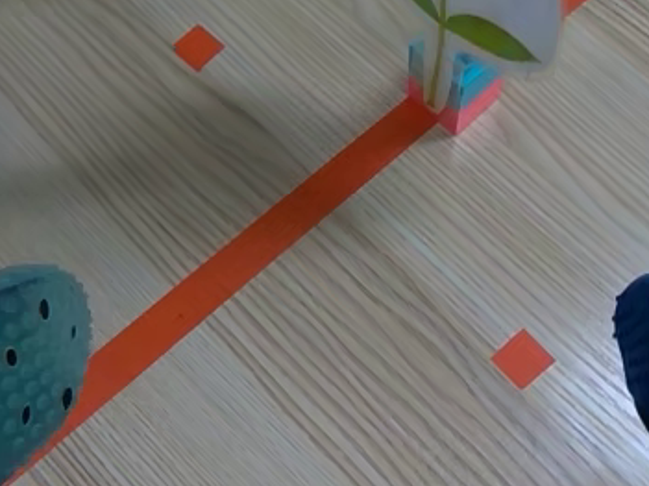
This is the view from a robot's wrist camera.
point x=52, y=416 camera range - 11.6 cm
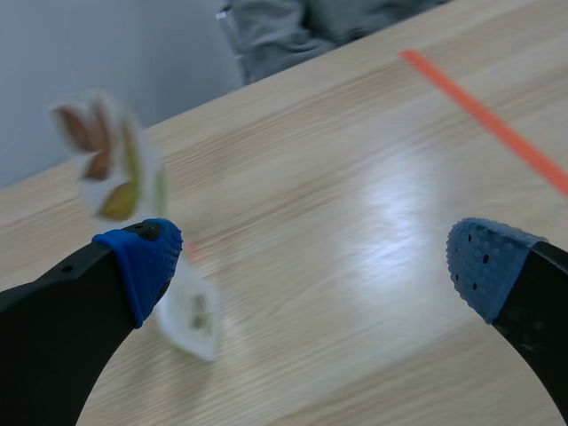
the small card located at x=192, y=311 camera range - 28.1 cm
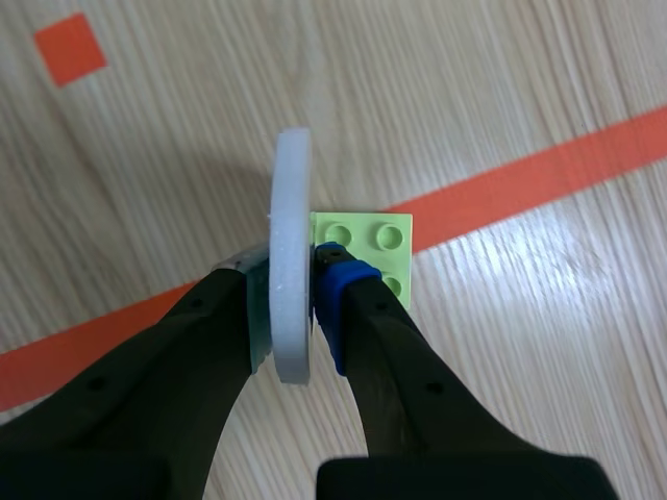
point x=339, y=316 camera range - 10.2 cm
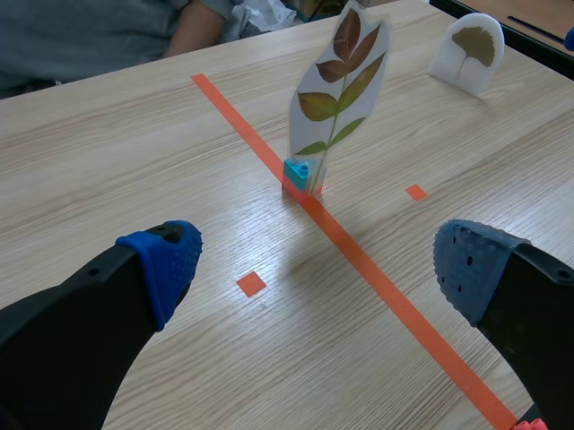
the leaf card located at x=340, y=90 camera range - 27.1 cm
